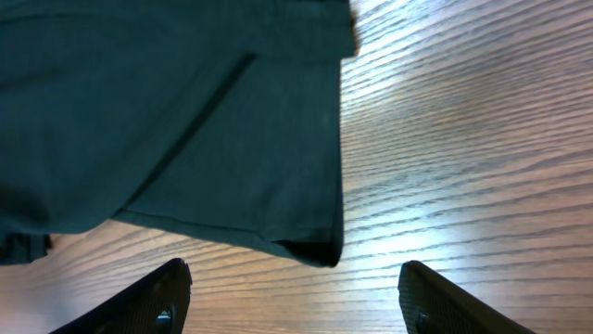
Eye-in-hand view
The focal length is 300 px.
- Guess how far the spot at pixel <170, 163> is from the lens. Answer in inches. A rough figure will do. Reply in plain English.
- The z-distance from the camera to the spot at pixel <170, 163> is 9 inches.
- Depth of the spot at pixel <100, 100> from the viewer? Answer in inches. A rough figure will do. Reply in plain English.
- From where the picture was taken, the spot at pixel <100, 100> is about 9 inches away.
- How far off is the spot at pixel <170, 163> from the spot at pixel <100, 100>? Answer in inches. A rough figure will do. Reply in plain English.
- The estimated distance from the spot at pixel <170, 163> to the spot at pixel <100, 100> is 3 inches.
- What is the depth value of the spot at pixel <174, 168>? Answer in inches. A rough figure will do. Reply in plain English.
- The distance between the lens and the spot at pixel <174, 168> is 9 inches.
- The spot at pixel <506, 213> or the spot at pixel <113, 93>, farther from camera? Reply in plain English.
- Comparing the spot at pixel <113, 93> and the spot at pixel <506, 213>, the more distant object is the spot at pixel <113, 93>.
